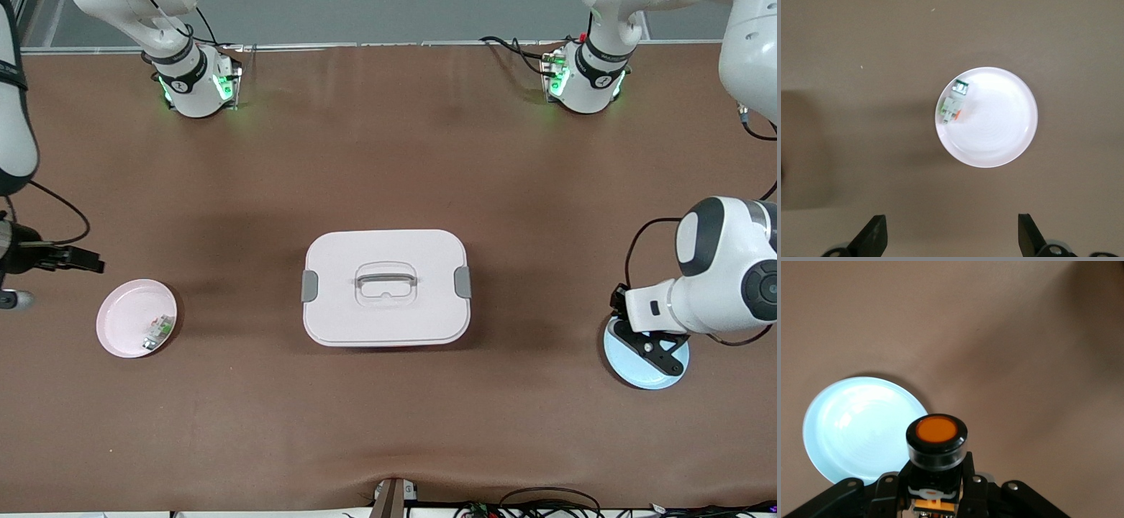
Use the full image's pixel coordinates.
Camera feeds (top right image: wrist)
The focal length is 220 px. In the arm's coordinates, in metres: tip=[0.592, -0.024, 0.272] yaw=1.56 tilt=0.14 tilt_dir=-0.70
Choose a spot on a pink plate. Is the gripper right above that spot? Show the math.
Pink plate: at (994, 121)
Going straight down, the gripper lands at: (972, 136)
Error right in the image: about 0.043 m
Error up in the image: about 0.029 m
Image right, in the arm's axes = (cos(yaw), sin(yaw)) = (cos(1.56), sin(1.56)) = (0.011, 1.000)
Image up, in the arm's axes = (-sin(yaw), cos(yaw)) = (-1.000, 0.011)
Move = error right * image right + error up * image up = 0.043 * (0.011, 1.000) + 0.029 * (-1.000, 0.011) = (-0.029, 0.043) m
Target = tip + move = (0.592, -0.024) + (-0.029, 0.043) = (0.563, 0.019) m
Length of the move = sqrt((-0.029)^2 + 0.043^2) = 0.052 m
Lined up (within 0.02 m)? 0.052 >= 0.02, so no
